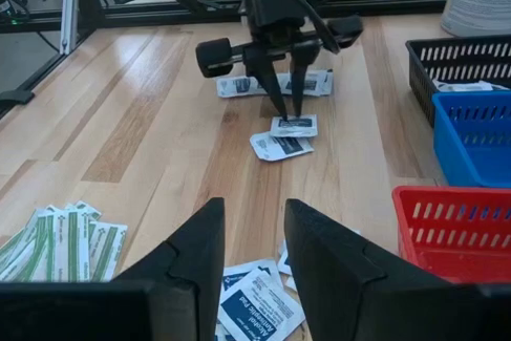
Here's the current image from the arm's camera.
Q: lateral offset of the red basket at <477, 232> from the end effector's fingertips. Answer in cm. Something like 16.7 centimetres to the right.
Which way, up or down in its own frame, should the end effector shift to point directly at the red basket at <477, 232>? It's down in the gripper's frame.
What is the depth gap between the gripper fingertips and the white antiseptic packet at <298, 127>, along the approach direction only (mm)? Approx. 267 millimetres.
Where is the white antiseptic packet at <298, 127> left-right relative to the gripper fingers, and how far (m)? That's 0.073 metres to the right.
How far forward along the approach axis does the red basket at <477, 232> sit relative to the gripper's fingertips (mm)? The red basket at <477, 232> is 104 millimetres ahead.
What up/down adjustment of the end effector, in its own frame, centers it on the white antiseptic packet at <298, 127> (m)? It's 0.051 metres down.
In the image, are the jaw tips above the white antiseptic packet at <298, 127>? No.
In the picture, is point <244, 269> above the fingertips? No.
